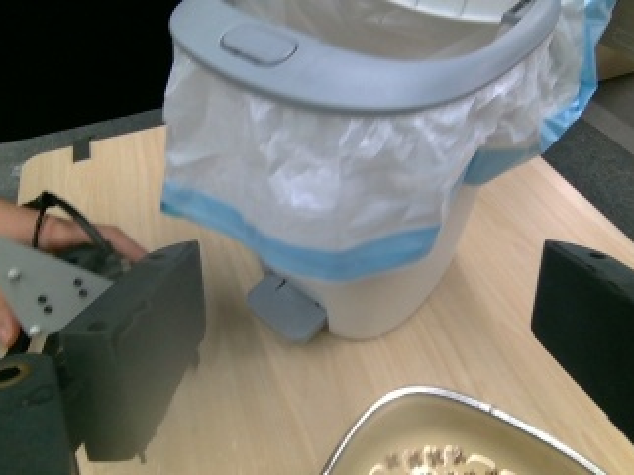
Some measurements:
Of pixel column 179, row 402 and pixel column 6, row 109, the one nearer the lens is pixel column 179, row 402.
Of pixel column 502, row 337 and pixel column 617, row 133, the one nearer the lens is pixel column 502, row 337.
Of pixel column 248, row 414 and pixel column 528, row 82, the one nearer the lens is pixel column 528, row 82.
Relative to the camera, pixel column 415, row 252 sits at a depth of 0.208 meters.
distance from pixel column 6, row 109 to pixel column 528, row 82 is roughly 1.528 meters
